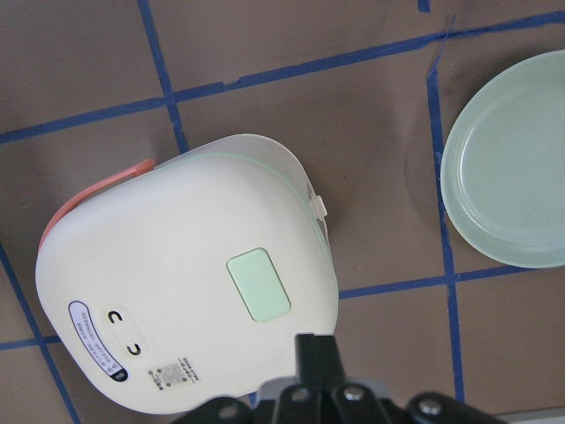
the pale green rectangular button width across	25 mm
